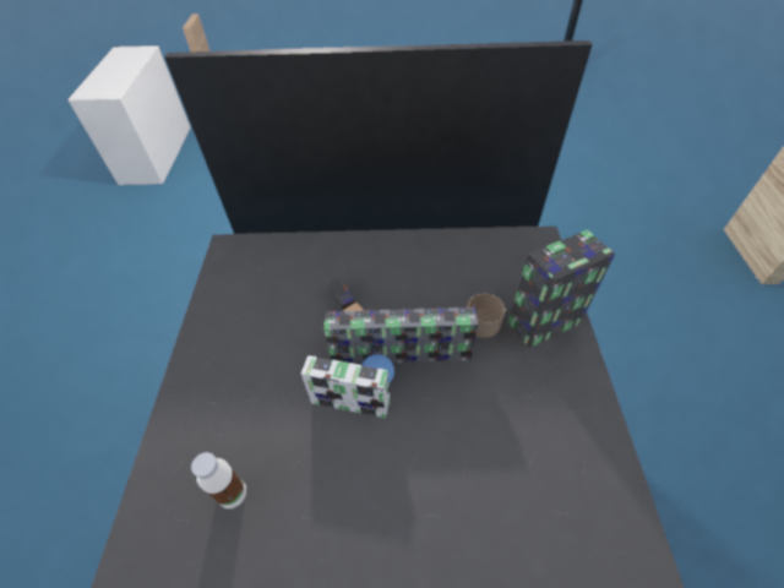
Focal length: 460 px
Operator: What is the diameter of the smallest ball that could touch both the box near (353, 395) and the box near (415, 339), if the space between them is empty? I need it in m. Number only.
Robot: 0.05
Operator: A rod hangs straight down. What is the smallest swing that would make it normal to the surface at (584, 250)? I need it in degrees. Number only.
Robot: 0
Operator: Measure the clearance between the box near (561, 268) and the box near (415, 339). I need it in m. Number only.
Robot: 0.09
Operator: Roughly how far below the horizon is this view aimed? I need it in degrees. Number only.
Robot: 51
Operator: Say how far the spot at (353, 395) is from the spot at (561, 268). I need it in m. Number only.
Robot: 0.38
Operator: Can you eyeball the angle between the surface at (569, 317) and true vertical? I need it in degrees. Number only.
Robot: 0
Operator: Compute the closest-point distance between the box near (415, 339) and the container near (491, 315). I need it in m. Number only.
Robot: 0.02
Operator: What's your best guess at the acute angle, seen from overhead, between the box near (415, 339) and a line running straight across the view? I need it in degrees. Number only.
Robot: 1
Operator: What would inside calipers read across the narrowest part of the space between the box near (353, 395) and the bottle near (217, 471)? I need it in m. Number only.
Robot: 0.16
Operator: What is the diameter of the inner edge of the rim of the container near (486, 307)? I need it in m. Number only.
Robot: 0.07
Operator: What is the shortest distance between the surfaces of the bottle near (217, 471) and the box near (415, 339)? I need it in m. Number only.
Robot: 0.24
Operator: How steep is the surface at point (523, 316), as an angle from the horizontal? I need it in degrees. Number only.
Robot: 90
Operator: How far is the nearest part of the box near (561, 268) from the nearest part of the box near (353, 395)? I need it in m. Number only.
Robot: 0.27
